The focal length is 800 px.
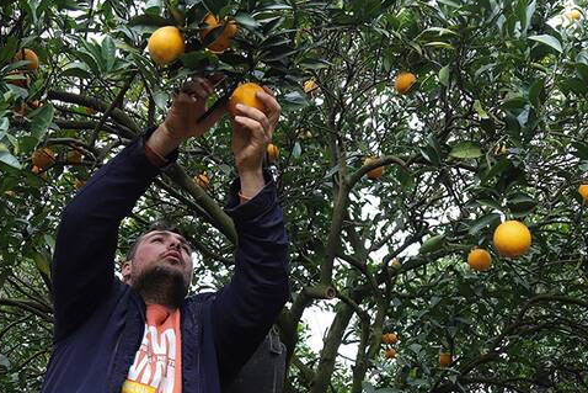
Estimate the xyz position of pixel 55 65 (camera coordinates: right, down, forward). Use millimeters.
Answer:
(-757, -414, 2501)

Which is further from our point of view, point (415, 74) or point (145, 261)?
point (415, 74)

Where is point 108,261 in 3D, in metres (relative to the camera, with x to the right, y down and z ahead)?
(-0.47, 0.16, 1.99)

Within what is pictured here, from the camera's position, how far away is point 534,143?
2.52 m

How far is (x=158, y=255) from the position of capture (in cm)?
217

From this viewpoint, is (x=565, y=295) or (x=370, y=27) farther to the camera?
(x=565, y=295)

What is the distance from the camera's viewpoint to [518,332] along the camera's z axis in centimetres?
387

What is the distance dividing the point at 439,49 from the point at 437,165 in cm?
48

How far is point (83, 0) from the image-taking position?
2277 millimetres

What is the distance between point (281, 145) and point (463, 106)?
1123 mm

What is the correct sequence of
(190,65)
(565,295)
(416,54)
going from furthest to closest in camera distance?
1. (565,295)
2. (416,54)
3. (190,65)

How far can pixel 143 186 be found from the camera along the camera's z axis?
75.5 inches

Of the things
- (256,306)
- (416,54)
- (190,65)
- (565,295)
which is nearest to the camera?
(190,65)

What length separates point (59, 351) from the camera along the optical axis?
2.02 metres

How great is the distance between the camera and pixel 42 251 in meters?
2.83

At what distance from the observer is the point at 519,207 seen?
87.2 inches

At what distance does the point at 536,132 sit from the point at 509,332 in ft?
5.88

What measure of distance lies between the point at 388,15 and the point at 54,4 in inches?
41.3

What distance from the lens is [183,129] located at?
1871mm

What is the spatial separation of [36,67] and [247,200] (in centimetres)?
87

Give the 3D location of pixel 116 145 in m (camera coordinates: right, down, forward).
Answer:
(-0.67, -0.19, 2.97)

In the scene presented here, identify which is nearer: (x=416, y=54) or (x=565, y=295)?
(x=416, y=54)

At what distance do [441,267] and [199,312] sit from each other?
2911 millimetres
